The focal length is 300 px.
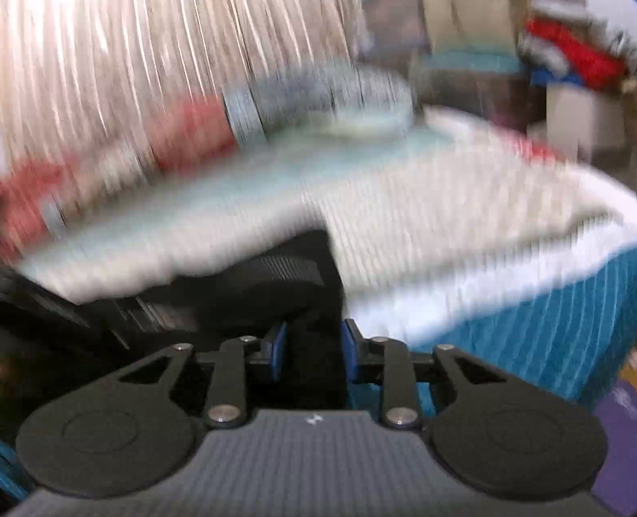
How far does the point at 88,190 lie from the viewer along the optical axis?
62.1 cm

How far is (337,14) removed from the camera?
1.083 meters

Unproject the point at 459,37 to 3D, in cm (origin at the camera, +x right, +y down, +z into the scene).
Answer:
(35.4, -54.5, 53.9)

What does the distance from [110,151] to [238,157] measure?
39.4 centimetres

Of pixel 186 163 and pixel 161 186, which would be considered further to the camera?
pixel 186 163

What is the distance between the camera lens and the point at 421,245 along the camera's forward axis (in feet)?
0.694

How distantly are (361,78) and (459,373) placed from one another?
2.640 ft

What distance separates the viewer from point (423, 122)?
1.698ft

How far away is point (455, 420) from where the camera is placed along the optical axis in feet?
0.167

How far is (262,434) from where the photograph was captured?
50 mm

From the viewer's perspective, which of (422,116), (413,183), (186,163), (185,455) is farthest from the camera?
(186,163)

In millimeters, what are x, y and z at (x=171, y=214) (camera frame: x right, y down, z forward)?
(-213, -63, 399)

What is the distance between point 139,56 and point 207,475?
1.548m

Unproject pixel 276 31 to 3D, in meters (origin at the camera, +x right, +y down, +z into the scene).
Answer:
(-0.186, -1.035, 1.086)

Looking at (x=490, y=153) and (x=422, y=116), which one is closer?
(x=490, y=153)

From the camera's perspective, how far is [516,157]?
31.0cm

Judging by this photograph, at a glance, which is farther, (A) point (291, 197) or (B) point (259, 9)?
(B) point (259, 9)

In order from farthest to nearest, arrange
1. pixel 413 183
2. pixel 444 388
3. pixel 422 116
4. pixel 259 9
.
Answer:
pixel 259 9
pixel 422 116
pixel 413 183
pixel 444 388

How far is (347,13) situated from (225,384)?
61.72 inches

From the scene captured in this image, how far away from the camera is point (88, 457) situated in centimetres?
3.3

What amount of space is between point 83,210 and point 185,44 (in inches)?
36.08

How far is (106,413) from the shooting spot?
4.6 centimetres

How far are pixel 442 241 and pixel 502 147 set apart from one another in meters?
0.253
